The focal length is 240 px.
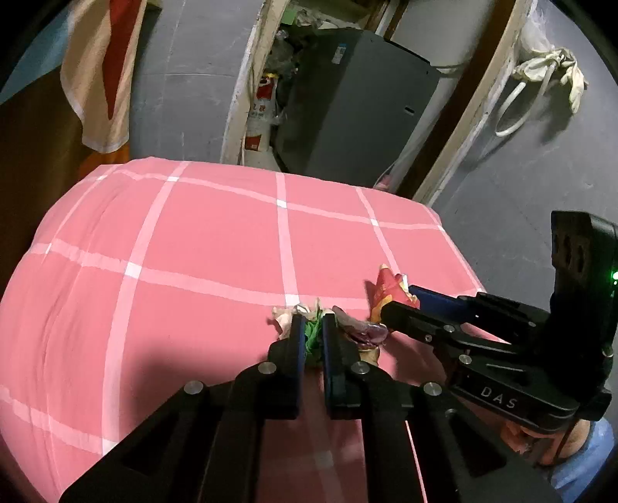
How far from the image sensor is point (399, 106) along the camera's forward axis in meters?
0.851

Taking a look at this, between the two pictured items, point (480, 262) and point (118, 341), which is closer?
point (118, 341)

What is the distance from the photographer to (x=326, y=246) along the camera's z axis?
0.204 m

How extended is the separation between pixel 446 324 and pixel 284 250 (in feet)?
0.417

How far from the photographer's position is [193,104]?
1.232 feet

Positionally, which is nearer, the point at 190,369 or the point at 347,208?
the point at 190,369

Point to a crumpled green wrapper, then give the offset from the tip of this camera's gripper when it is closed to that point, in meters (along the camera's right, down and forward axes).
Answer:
(312, 337), offset (0.001, 0.006, -0.009)

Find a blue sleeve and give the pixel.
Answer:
[587,461]

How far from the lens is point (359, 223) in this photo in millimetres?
245

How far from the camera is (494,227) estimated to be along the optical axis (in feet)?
2.144

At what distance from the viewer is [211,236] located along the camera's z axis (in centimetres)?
15.8

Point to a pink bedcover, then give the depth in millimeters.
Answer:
(193, 252), 143 millimeters

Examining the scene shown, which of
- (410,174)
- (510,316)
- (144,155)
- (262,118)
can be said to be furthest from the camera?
(262,118)

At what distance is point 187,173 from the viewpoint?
0.190 meters

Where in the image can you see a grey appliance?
(348, 105)

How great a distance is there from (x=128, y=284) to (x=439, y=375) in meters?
0.219

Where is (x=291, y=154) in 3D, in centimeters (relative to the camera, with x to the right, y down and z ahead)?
(-9.8, -54.7, 113.3)

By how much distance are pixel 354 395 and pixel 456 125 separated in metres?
0.911

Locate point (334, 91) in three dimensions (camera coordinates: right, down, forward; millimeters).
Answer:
(92, -651, 745)

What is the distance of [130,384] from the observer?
0.077 metres

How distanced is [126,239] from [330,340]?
0.139 meters
